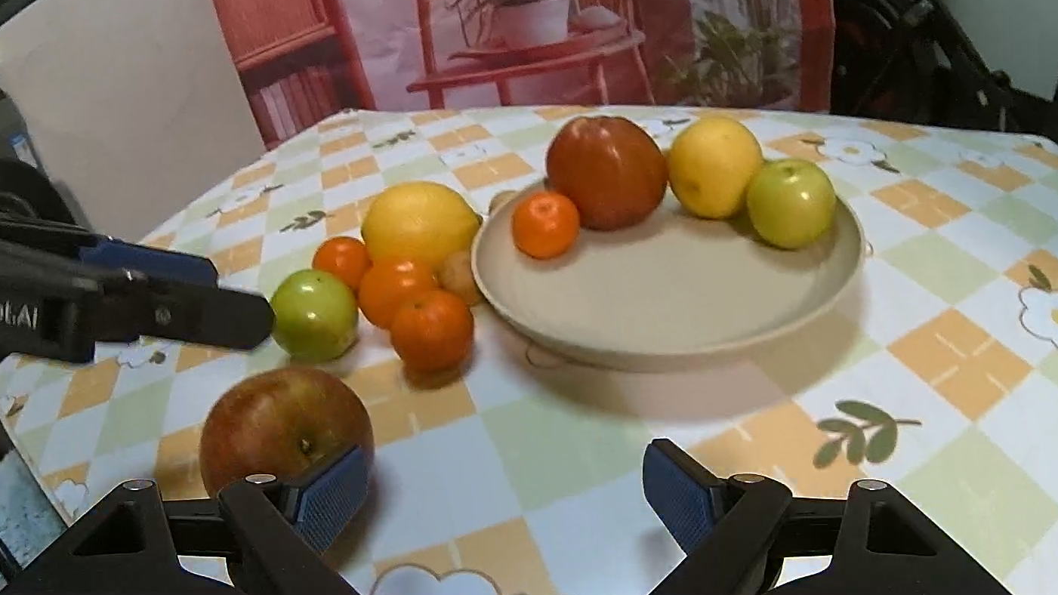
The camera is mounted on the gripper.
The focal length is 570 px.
in this photo, which way does the small orange at (x=546, y=223) have to slide to end up at the yellow fruit at (x=714, y=158): right or left? right
If the robot picked up the small orange at (x=546, y=223), would it need to carry it left or right to reach the green apple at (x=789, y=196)? right
Suppose the fingers open to 6 centimetres. Is the small orange at (x=546, y=223) narrow enough to slip between them? Write 1 for yes and 0 for no. 1
